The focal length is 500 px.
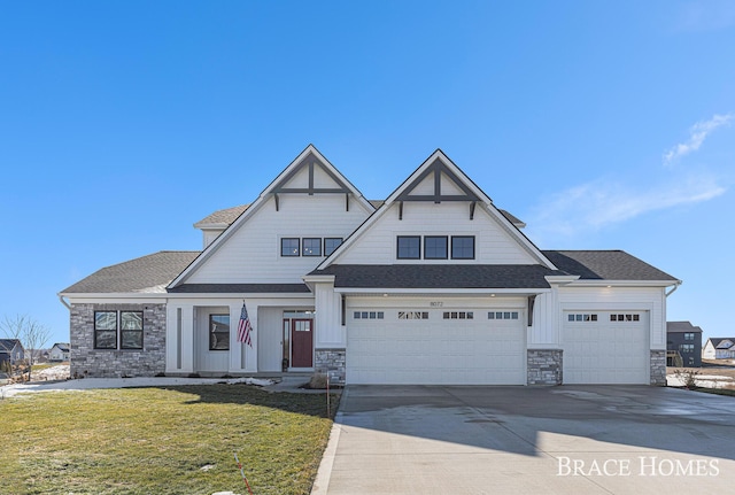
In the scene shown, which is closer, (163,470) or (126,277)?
(163,470)

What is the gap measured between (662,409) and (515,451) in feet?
21.4

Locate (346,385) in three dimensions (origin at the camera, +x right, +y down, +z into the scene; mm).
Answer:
(-697, 4523, 16328)

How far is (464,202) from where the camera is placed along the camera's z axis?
1742 centimetres

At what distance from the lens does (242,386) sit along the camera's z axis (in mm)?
15742

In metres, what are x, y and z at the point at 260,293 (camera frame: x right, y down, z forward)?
(-4.18, 1.79, 19.36)

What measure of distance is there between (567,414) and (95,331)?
17.5 metres

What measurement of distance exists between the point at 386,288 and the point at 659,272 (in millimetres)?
10437

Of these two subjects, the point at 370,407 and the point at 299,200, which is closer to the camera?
the point at 370,407

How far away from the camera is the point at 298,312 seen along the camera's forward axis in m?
20.3

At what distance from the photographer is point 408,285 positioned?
52.2 feet

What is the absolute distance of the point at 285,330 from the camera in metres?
20.3

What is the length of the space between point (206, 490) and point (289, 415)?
488 centimetres

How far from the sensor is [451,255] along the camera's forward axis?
687 inches

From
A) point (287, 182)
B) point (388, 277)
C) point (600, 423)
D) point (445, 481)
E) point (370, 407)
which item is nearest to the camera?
point (445, 481)

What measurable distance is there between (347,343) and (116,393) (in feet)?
23.0

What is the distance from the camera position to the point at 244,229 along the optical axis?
20.1 meters

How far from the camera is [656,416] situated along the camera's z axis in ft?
35.7

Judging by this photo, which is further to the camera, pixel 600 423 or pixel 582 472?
pixel 600 423

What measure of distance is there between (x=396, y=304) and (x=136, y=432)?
31.5 feet

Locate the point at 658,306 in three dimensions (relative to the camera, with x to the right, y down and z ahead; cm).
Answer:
(1051, 212, 1797)

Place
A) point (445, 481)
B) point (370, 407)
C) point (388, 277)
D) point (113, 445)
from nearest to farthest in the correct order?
point (445, 481) → point (113, 445) → point (370, 407) → point (388, 277)

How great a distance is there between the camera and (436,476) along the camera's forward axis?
21.1 ft
